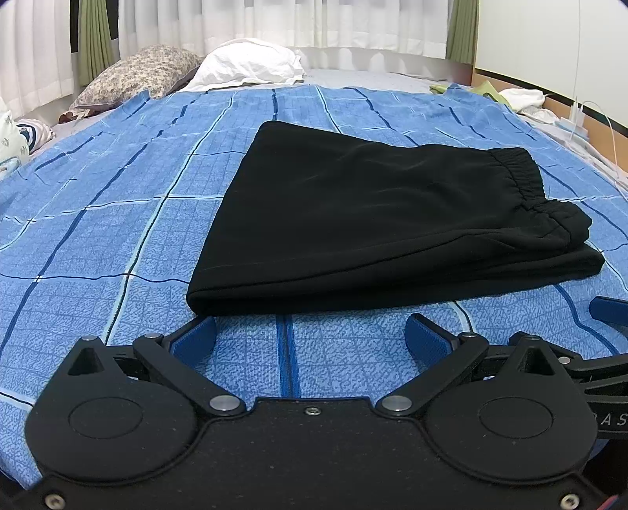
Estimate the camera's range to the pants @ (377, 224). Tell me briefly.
About 200 millimetres.
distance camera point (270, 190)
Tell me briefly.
Around 235 millimetres.
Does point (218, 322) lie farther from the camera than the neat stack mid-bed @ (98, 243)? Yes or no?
No.
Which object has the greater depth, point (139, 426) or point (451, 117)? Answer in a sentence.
That would be point (451, 117).
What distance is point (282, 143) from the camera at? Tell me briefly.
297 millimetres or so.
